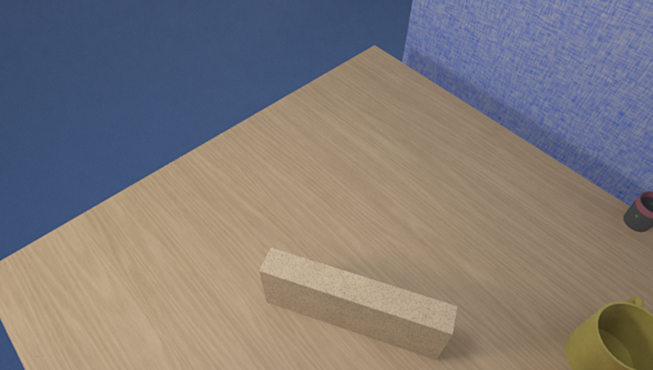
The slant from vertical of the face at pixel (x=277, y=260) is 90°.
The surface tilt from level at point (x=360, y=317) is 90°.
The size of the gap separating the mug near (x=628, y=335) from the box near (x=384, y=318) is 175 millimeters.
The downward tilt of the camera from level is 53°.
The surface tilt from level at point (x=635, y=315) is 90°.
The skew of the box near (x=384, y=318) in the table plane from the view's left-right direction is 19°.
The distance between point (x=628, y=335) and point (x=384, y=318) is 352 millimeters.
